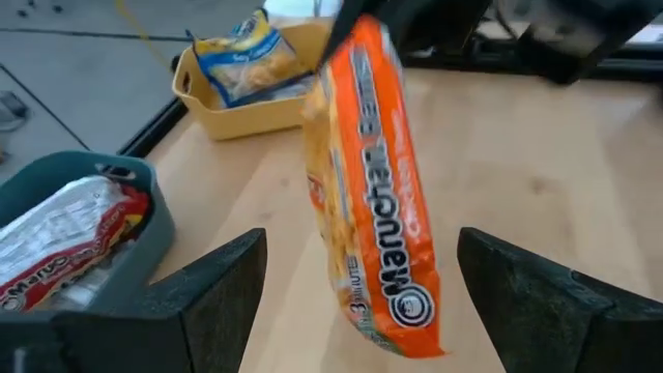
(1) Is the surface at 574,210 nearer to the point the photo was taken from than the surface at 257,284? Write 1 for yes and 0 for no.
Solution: 0
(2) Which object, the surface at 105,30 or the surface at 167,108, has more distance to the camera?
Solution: the surface at 105,30
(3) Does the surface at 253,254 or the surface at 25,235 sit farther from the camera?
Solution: the surface at 25,235
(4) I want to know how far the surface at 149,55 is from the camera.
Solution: 2621 mm
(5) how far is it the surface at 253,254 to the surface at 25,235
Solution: 255 mm
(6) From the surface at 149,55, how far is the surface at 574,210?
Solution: 3050 mm
